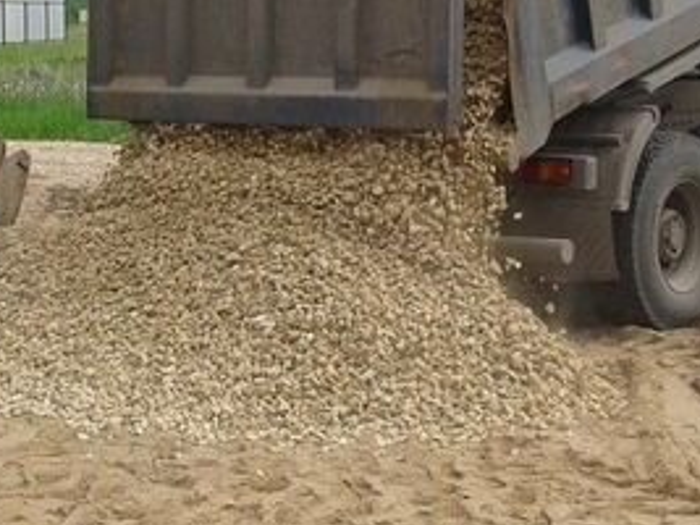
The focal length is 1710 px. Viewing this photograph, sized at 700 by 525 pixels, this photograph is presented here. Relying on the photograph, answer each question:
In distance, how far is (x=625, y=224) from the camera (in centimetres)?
763

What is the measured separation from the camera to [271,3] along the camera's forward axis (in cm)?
705

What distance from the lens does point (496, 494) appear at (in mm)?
5274

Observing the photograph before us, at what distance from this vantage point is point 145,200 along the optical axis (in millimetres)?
7273

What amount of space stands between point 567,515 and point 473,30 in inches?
96.4

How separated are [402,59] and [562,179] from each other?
103 cm

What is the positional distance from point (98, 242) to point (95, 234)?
0.23ft

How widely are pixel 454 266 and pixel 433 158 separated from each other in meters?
0.43

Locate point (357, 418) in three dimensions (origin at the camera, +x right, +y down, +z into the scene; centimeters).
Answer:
(3, 53, 593)

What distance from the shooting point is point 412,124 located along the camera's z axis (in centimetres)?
660

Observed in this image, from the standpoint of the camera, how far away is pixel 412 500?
520 cm

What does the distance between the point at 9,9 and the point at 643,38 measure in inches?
2102

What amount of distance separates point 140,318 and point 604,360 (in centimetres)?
203

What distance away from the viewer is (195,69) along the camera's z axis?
7.35m

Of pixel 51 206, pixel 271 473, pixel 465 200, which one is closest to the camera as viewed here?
pixel 271 473

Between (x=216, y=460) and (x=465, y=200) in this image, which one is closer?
(x=216, y=460)

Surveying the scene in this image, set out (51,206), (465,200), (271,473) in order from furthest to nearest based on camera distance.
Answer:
(51,206), (465,200), (271,473)

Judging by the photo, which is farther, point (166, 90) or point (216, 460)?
point (166, 90)

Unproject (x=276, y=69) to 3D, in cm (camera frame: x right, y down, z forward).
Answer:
(-30, -80, 704)

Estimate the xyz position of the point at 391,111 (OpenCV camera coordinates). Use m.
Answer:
(0.16, -0.59, 6.66)

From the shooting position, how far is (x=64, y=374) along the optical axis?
6.37 m

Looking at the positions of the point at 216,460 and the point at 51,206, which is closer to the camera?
the point at 216,460

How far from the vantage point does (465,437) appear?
588 cm
